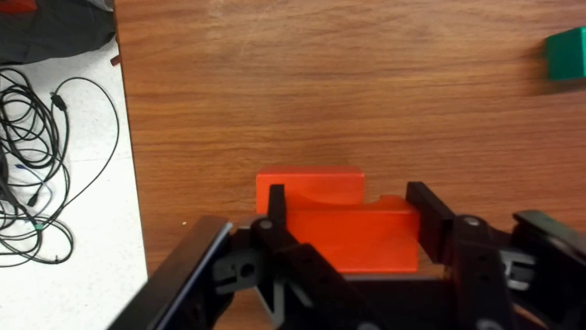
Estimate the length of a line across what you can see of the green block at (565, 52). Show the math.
Physical size ≈ 3.0 cm
Edge pixels: (565, 31), (565, 79)
Apparent size = 79 - 31 = 48 px
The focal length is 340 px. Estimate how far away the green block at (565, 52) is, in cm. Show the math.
Depth = focal length × physical size / apparent size = 340 × 3.0 / 48 = 21.2 cm
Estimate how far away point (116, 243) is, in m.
1.125
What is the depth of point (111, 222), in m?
1.112
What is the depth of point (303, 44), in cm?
24.1
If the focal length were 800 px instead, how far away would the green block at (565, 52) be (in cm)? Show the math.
Depth = focal length × physical size / apparent size = 800 × 3.0 / 48 = 50.0 cm
